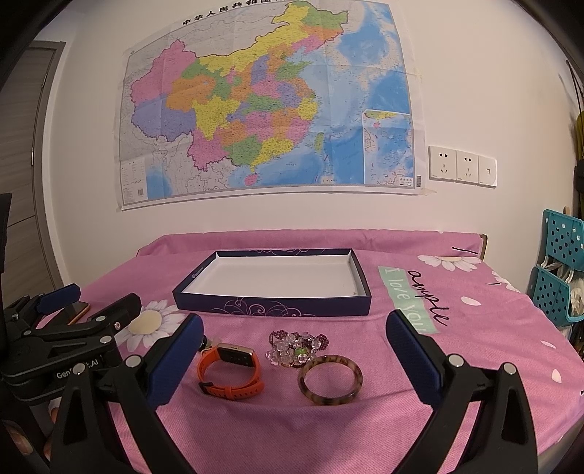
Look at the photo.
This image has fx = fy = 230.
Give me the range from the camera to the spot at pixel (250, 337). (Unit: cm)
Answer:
Around 26.6 cm.
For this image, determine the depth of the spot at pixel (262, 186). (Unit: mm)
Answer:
It's roughly 539 mm from the lens.
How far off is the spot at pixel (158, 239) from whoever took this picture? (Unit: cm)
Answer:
I'd estimate 60.2 cm.
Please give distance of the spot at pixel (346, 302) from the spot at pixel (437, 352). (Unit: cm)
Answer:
Roughly 22.1 cm.
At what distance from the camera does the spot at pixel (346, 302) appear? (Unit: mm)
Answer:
The spot at pixel (346, 302) sits about 286 mm away.
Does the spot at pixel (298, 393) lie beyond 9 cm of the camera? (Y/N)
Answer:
Y.
